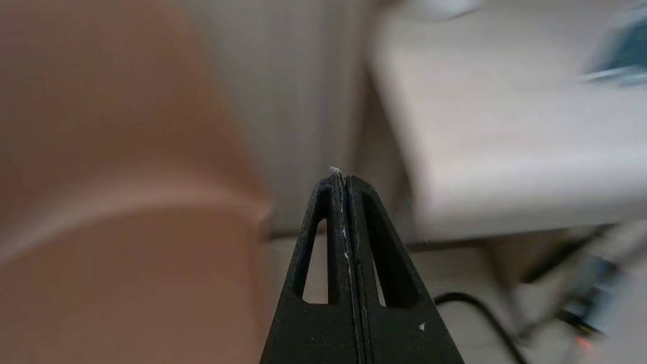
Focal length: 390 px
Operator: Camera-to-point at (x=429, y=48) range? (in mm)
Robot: about 394 millimeters
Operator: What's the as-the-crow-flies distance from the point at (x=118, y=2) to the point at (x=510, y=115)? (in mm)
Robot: about 434 millimeters
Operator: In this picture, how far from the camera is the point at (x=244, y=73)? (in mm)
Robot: about 658 millimeters
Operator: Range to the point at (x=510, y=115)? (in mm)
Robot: about 343 millimeters
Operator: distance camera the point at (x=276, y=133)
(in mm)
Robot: about 794 millimeters
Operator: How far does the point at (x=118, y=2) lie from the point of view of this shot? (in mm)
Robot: about 442 millimeters
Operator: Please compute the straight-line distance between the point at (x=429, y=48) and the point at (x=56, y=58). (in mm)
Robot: about 434 millimeters
